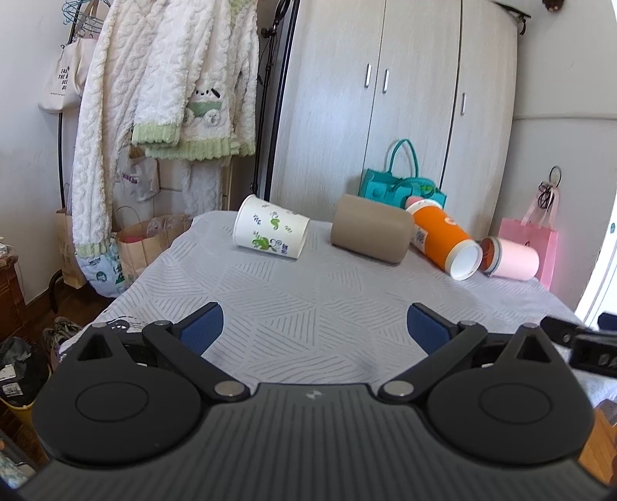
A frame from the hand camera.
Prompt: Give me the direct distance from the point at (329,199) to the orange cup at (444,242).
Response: Roughly 75 cm

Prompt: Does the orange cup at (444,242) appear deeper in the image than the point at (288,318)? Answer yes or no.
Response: Yes

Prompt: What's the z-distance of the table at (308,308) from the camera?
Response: Roughly 26 cm

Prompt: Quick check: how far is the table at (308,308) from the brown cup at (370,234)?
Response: Roughly 15 cm

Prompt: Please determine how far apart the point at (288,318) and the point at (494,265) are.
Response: Roughly 34 cm

